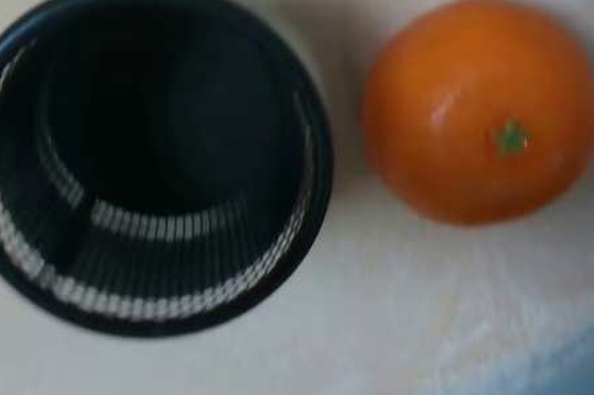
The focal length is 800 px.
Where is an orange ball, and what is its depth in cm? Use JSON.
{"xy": [482, 101], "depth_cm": 23.6}
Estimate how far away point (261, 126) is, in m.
0.27
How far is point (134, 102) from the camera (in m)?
0.27
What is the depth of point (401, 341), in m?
0.30
